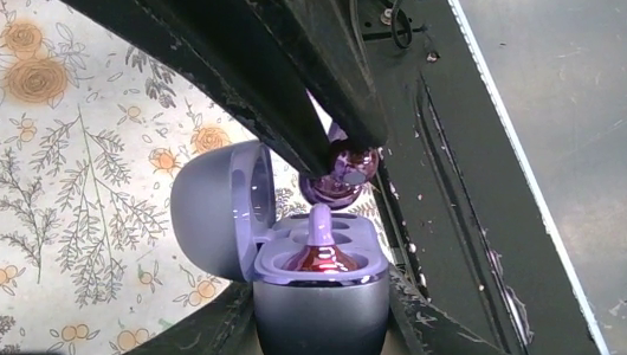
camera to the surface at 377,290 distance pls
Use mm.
95 mm.
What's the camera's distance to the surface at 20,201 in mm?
361 mm.
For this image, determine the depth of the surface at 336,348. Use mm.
93 mm.
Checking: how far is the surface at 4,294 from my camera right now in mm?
335 mm.
